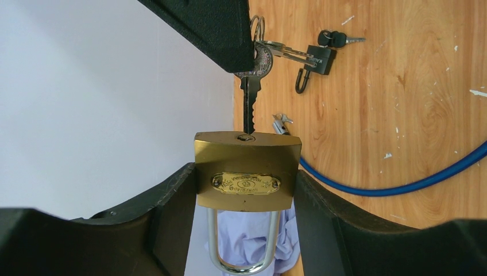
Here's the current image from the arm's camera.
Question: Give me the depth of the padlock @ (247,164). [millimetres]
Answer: 130 millimetres.

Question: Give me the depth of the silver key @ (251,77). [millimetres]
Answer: 113 millimetres.

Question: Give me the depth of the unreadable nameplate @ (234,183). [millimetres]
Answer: 134 millimetres.

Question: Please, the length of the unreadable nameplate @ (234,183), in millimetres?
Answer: 37 millimetres.

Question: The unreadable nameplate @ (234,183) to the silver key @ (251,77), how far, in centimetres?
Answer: 5.6 centimetres.

